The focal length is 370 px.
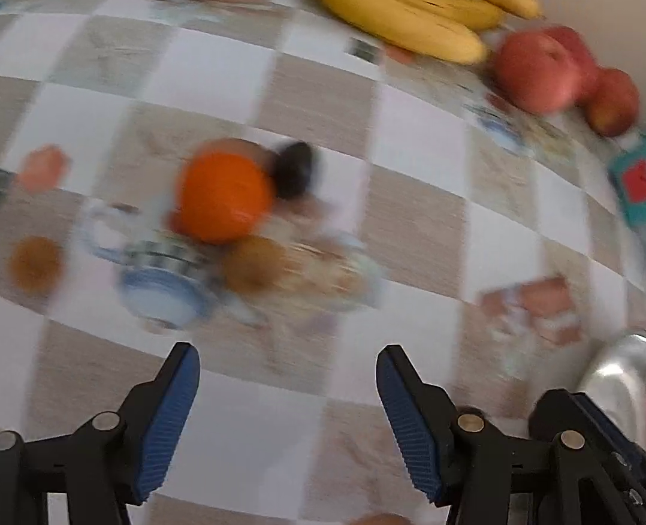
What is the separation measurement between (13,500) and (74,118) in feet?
0.613

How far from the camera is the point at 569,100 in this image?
0.767 feet

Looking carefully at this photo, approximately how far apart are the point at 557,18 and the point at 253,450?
0.475 metres

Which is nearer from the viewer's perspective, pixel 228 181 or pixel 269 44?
pixel 228 181

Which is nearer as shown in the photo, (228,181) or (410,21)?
(228,181)

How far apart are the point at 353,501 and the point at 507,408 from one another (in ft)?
0.341

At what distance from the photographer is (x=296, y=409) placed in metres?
0.155

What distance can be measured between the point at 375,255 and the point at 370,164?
5.2 cm

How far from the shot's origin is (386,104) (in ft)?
0.696

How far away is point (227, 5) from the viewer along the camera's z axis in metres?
0.204

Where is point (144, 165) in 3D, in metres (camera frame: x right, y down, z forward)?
(-0.087, -0.048, 0.163)

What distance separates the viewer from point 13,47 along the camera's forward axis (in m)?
0.148

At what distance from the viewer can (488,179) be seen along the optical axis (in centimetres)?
22.2

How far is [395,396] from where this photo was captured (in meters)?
0.099

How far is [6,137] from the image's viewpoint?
0.461 ft

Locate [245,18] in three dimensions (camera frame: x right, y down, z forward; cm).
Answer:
(-4.8, -16.3, 20.3)

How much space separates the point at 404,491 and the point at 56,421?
169 millimetres

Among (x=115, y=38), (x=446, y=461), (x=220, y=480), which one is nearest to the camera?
(x=446, y=461)

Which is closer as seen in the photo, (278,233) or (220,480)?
(220,480)

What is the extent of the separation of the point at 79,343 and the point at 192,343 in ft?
0.173

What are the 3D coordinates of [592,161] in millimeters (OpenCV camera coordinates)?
(270, -95, 283)

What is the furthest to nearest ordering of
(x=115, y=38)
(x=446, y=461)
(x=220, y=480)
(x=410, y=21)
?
(x=410, y=21) > (x=115, y=38) > (x=220, y=480) > (x=446, y=461)

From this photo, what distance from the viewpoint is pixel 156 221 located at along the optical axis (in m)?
0.158
